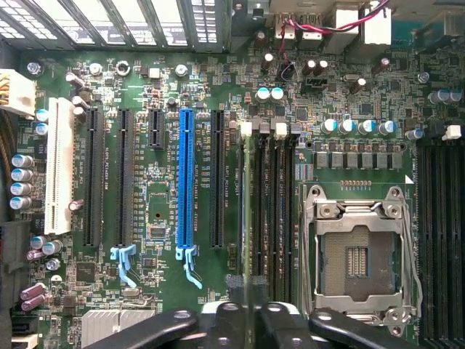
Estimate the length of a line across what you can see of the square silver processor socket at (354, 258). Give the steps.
Physical span ≈ 7.8 cm
Edges: (301, 258), (413, 260)
Span in pixels = √((413 − 301)² + (260 − 258)²) = 112 px
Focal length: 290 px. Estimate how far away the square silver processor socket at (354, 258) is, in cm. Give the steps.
Distance = focal length × physical span ÷ span in pixels = 290 × 7.8 ÷ 112 = 20.2 cm
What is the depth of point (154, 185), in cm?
19.4
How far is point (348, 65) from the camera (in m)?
0.20
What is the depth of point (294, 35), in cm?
18.7
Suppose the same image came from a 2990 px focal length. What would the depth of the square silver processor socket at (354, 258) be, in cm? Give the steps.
Distance = focal length × physical span ÷ span in pixels = 2990 × 7.8 ÷ 112 = 208.2 cm
